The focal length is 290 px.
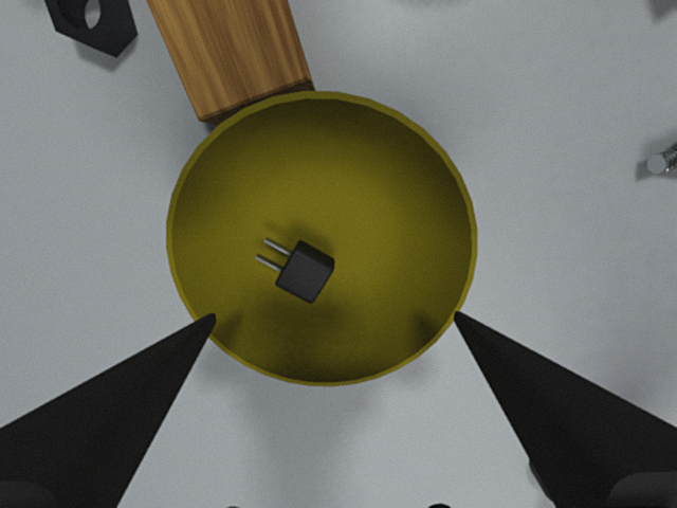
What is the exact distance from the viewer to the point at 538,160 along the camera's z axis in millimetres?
181

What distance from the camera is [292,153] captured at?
16.5 cm

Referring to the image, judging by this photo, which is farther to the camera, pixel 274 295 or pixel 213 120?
pixel 274 295

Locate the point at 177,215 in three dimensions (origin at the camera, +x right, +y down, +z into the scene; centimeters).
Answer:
(-8.0, -1.9, 14.6)

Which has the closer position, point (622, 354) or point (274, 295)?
point (274, 295)

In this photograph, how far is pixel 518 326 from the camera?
0.219 metres

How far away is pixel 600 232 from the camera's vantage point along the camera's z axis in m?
0.195

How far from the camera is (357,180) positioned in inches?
7.11

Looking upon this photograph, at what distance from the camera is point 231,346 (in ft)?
0.564

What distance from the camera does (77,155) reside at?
183 millimetres

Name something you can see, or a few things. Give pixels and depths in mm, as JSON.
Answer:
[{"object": "bowl", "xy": [339, 206], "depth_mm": 188}, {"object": "nut", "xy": [107, 31], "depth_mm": 147}, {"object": "plug", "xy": [302, 270], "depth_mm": 177}, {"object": "block", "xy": [232, 52], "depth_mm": 136}]

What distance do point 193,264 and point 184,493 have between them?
0.267 m

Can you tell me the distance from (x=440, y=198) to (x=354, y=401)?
182mm

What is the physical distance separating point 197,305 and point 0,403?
24.8 centimetres

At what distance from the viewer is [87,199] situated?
7.57 inches

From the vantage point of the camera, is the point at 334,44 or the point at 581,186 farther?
the point at 581,186

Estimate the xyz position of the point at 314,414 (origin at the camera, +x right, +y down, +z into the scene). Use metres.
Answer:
(-0.020, 0.137, 0.250)

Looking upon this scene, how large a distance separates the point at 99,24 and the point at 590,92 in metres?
0.266
